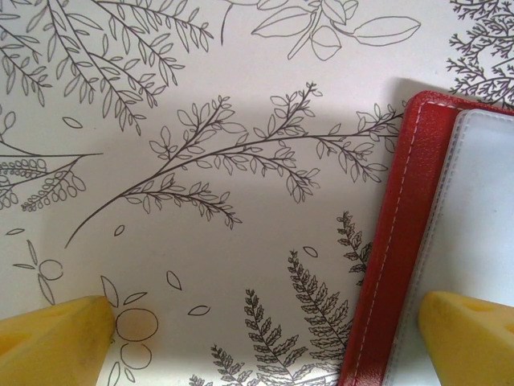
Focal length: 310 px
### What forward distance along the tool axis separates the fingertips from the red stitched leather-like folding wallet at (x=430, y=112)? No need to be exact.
about 2 cm

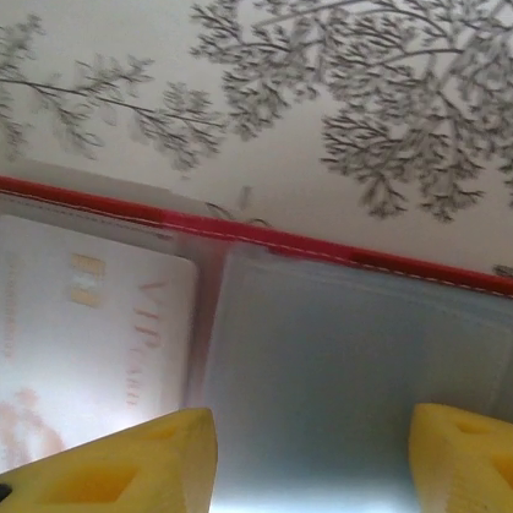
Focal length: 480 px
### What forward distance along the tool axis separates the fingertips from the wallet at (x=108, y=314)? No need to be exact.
about 2 cm

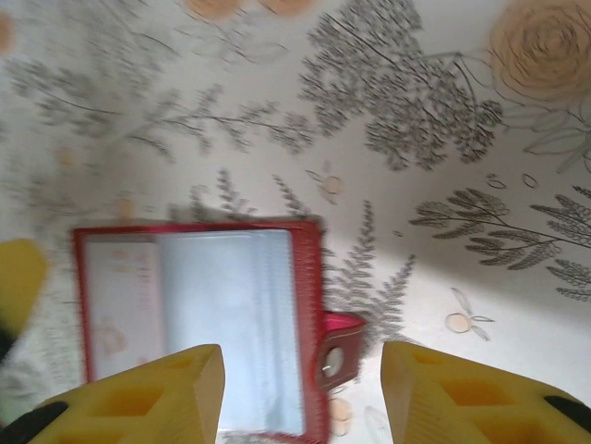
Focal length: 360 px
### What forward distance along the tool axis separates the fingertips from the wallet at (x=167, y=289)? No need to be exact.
about 9 cm

